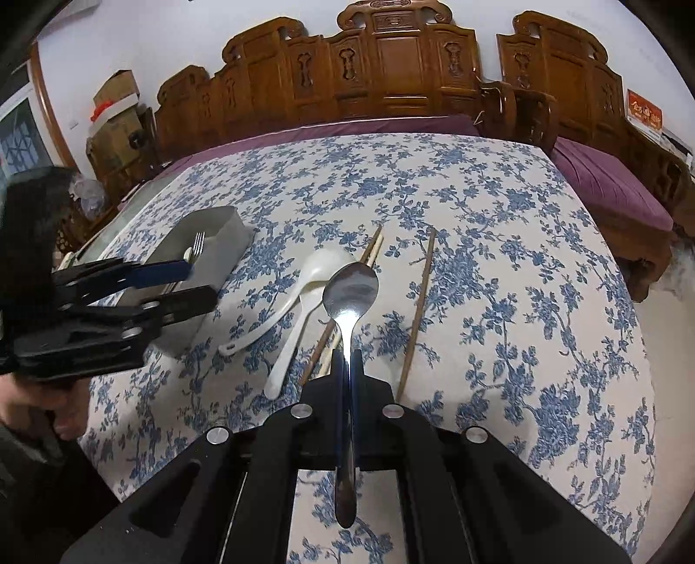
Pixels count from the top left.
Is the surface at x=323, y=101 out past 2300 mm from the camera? No.
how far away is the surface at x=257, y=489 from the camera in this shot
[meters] Close to 0.047 m.
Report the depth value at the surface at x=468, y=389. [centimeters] 18.2 cm.
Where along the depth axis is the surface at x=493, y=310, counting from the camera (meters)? Around 0.220 m.
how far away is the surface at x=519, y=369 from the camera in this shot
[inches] I'd estimate 7.1 in.
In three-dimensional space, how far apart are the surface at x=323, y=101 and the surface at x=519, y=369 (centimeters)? Best guess: 133.3 cm.
